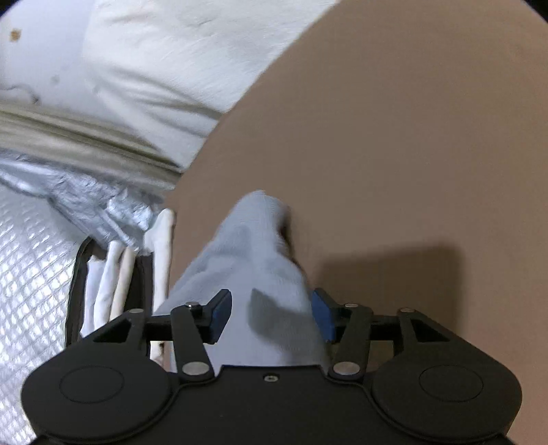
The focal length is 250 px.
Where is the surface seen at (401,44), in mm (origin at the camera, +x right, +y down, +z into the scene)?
(133, -195, 177)

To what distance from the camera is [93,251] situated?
1.14 meters

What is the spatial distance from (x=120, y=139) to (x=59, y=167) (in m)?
0.39

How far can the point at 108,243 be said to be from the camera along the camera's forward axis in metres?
1.17

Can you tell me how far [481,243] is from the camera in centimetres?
11.3

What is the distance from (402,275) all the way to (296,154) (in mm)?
188

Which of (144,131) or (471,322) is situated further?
(144,131)

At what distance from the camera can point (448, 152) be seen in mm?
141

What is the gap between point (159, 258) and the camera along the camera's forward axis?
593 millimetres

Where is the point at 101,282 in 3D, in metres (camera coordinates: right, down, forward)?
(-0.385, 0.100, 0.498)

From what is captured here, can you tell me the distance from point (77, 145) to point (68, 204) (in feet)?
1.05

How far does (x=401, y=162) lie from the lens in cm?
17.4

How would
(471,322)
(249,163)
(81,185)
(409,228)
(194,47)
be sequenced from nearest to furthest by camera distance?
(471,322), (409,228), (249,163), (194,47), (81,185)

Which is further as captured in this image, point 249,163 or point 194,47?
point 194,47

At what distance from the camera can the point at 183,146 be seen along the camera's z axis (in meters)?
0.93

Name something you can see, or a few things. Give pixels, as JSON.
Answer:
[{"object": "silver quilted sheet", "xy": [30, 267]}, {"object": "pale grey-blue garment", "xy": [253, 260]}]

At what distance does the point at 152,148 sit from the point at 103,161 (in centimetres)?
28.1

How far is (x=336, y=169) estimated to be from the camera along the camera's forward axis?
0.755 ft
